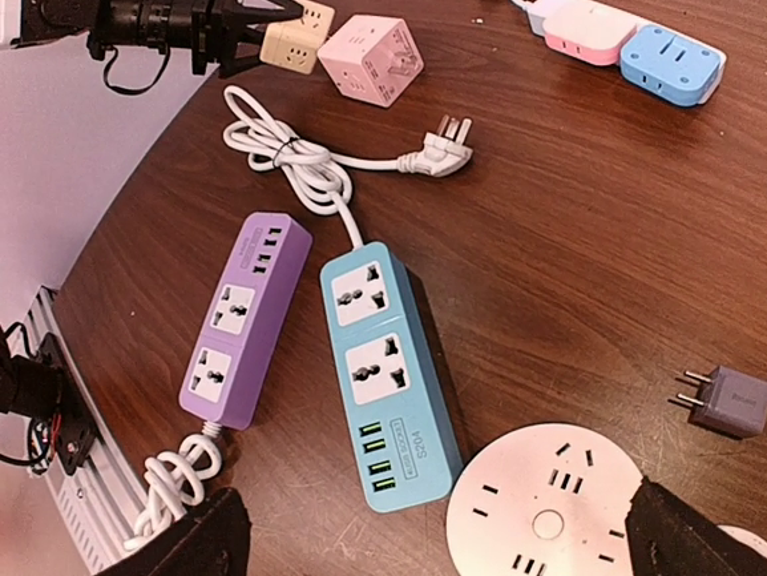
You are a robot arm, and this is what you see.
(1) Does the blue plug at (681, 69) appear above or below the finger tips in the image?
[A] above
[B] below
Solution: [A] above
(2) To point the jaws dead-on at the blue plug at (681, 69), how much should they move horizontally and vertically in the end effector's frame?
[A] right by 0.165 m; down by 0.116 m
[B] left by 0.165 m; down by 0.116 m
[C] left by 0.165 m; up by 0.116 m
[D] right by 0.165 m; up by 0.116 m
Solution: [D] right by 0.165 m; up by 0.116 m
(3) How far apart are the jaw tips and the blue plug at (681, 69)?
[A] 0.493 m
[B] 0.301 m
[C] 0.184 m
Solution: [B] 0.301 m
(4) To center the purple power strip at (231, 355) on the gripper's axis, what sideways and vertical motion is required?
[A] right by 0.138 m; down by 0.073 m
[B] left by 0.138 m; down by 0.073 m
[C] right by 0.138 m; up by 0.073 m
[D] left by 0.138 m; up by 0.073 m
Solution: [B] left by 0.138 m; down by 0.073 m
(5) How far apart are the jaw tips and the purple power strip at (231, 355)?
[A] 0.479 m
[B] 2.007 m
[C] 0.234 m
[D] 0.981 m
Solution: [C] 0.234 m
